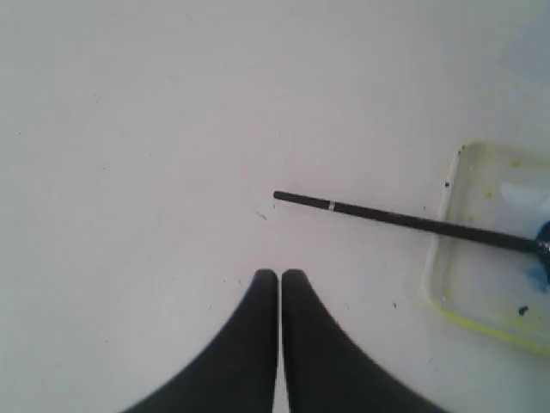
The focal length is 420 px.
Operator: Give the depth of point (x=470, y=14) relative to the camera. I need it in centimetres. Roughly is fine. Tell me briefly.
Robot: It's roughly 52 cm from the lens.
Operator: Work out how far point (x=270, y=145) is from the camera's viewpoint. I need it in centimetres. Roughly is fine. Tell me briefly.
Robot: 46 cm, roughly.
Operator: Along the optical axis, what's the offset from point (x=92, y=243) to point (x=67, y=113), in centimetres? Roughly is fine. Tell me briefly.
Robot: Roughly 8 cm farther from the camera.
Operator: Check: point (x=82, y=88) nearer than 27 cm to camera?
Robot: No
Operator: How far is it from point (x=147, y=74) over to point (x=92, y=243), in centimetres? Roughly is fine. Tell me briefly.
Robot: It's about 22 cm.
